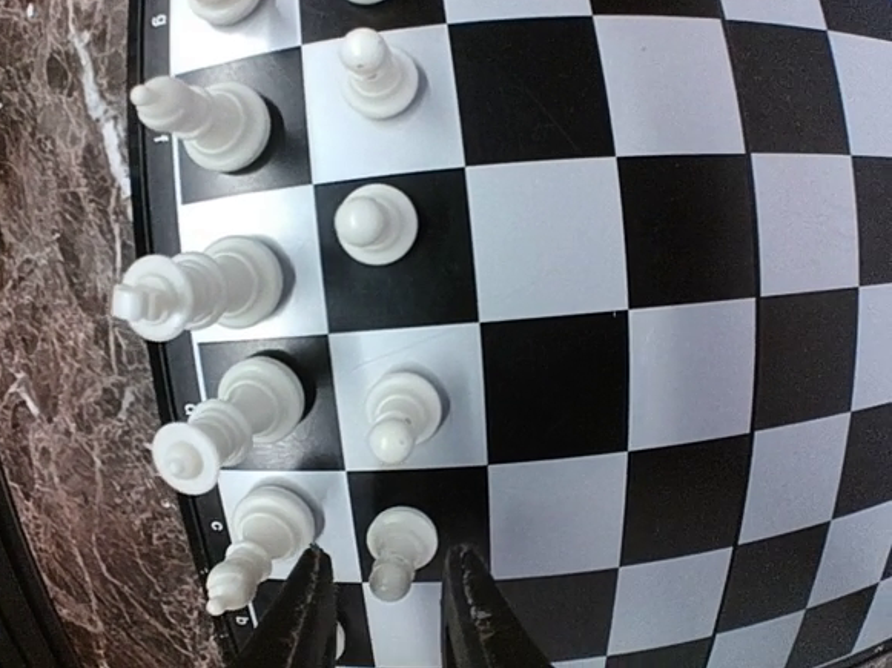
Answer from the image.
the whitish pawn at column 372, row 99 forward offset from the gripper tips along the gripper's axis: 4.2 centimeters
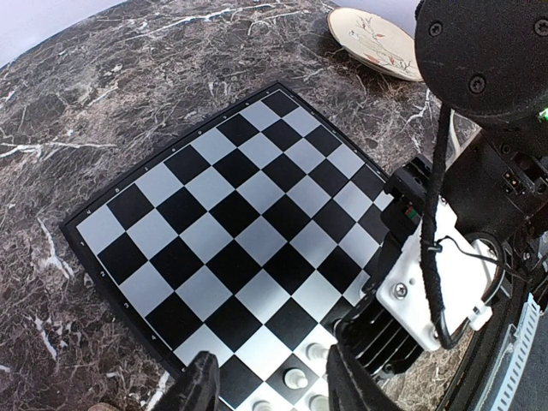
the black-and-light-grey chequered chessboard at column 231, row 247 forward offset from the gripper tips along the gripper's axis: 13.6 centimeters
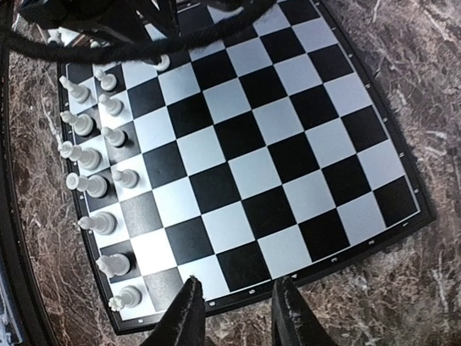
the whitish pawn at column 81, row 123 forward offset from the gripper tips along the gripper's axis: 15.5 centimeters
